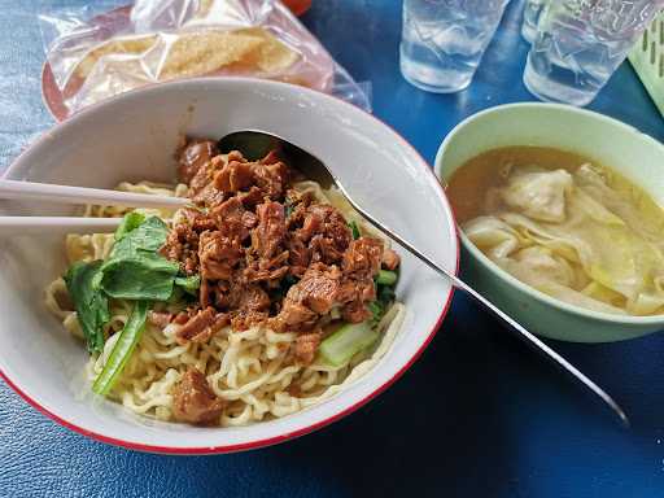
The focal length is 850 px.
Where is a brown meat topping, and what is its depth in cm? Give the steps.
Pixel: (265, 252)
Edge pixels: (179, 174), (368, 317)
Size in the image = sqrt((368 - 179)**2 + (317 - 174)**2) = 237 px
Actual size ~ 8.6 cm
Distance from the camera = focal length * actual size / size in the image = 850 * 8.6 / 237 = 30.8 cm
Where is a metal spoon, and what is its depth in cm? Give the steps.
Pixel: (327, 180)
Edge pixels: (245, 130), (627, 418)
Size in the image = sqrt((627 - 245)**2 + (418 - 130)**2) = 478 px
Actual size ~ 19.9 cm
Distance from the camera = focal length * actual size / size in the image = 850 * 19.9 / 478 = 35.4 cm
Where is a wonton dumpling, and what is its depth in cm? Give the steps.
Pixel: (538, 193)
Edge pixels: (501, 192), (568, 192)
Size in the image = 568 - 501 = 67 px
Actual size ~ 2.8 cm
Distance from the camera = focal length * actual size / size in the image = 850 * 2.8 / 67 = 35.5 cm
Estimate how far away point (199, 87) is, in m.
0.344
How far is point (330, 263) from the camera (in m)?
0.313
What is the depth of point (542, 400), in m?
0.322
